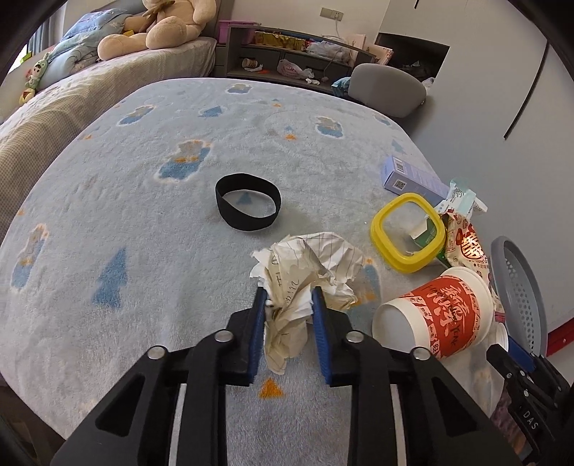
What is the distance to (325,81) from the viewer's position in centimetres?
112.2

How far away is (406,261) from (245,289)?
0.451 ft

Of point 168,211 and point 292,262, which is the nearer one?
point 292,262

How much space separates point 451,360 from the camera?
0.146 m

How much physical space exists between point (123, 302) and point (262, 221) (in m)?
0.128

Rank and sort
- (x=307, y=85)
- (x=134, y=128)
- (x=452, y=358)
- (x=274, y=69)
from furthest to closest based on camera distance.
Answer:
(x=274, y=69) → (x=307, y=85) → (x=134, y=128) → (x=452, y=358)

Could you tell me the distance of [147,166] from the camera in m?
0.205

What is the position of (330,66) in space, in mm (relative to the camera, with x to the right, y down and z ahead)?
(290, -1219, 1116)

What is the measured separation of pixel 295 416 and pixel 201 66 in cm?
149.9

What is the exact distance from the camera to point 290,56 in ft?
3.512

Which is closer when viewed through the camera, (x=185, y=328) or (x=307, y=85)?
(x=185, y=328)

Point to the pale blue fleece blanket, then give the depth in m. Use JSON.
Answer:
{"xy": [144, 222], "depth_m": 0.165}

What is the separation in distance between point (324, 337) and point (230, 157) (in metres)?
0.224

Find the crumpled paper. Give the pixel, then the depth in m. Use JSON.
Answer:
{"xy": [309, 265], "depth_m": 0.133}

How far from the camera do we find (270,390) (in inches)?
4.64

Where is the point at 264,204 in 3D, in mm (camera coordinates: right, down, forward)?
(-22, -38, 205)

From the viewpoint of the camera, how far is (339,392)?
12.3 cm

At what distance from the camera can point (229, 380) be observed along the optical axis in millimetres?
65

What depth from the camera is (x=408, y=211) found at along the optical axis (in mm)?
252
